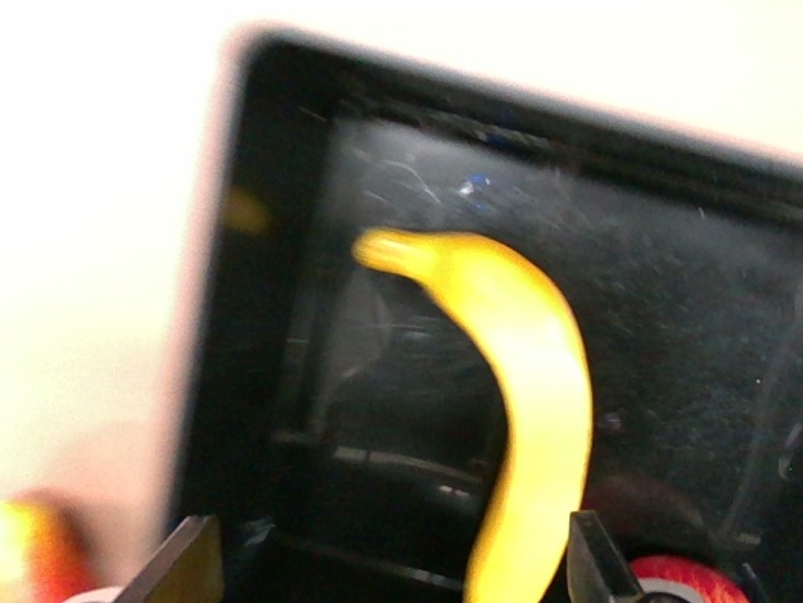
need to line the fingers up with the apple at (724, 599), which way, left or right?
right
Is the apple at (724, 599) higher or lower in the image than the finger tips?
Lower
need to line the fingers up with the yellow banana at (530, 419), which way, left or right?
right
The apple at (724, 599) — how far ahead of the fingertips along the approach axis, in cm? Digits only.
7.7
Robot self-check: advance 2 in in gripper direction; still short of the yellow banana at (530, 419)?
Yes
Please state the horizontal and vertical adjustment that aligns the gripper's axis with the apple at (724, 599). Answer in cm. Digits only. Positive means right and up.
13.2, -7.0
